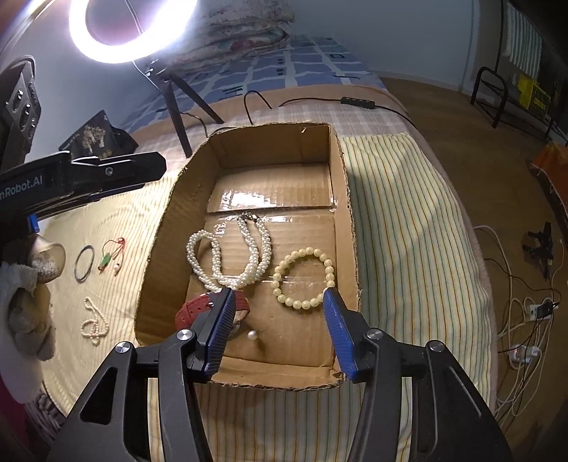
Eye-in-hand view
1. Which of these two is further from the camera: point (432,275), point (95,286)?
point (95,286)
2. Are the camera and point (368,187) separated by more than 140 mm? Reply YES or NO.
YES.
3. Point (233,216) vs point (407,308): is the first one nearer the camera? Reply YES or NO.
NO.
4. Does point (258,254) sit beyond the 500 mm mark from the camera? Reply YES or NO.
NO.
